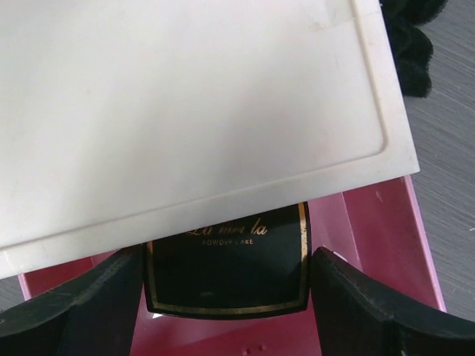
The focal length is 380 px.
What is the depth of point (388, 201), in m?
0.156
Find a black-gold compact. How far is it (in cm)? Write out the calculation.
Position in the image: (227, 268)
Endpoints: (145, 288), (309, 255)
Apparent size = √((309 - 145)² + (288 - 255)²) = 167 px
True size ≈ 6.0 cm
Depth = focal length × true size / apparent size = 380 × 6.0 / 167 = 13.7 cm
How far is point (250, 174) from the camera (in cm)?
13.2
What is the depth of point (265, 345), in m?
0.178
